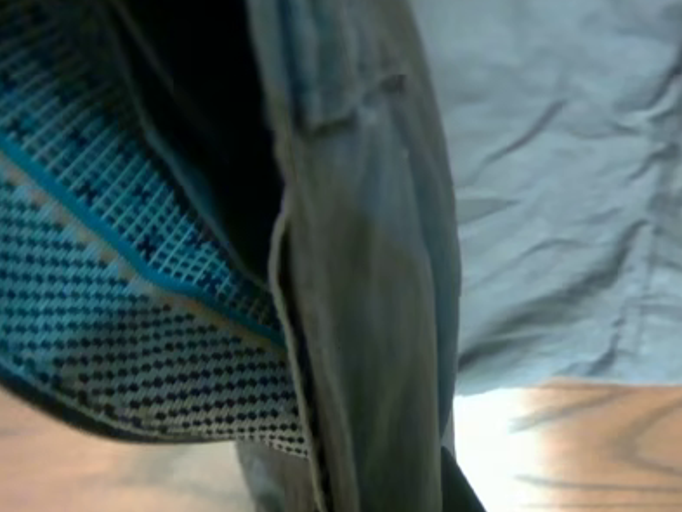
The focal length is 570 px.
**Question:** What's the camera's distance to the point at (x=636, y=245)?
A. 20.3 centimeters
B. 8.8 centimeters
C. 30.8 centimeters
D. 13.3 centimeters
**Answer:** C. 30.8 centimeters

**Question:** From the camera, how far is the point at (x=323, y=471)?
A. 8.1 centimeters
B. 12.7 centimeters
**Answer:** A. 8.1 centimeters

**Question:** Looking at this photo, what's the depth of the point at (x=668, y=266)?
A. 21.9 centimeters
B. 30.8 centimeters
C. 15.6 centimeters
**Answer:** B. 30.8 centimeters

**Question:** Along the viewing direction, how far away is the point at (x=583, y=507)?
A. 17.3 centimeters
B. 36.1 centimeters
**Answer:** B. 36.1 centimeters

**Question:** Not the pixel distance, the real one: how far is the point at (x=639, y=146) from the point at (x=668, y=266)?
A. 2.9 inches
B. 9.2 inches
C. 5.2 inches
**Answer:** A. 2.9 inches

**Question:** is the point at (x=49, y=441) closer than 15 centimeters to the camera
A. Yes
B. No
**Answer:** B. No

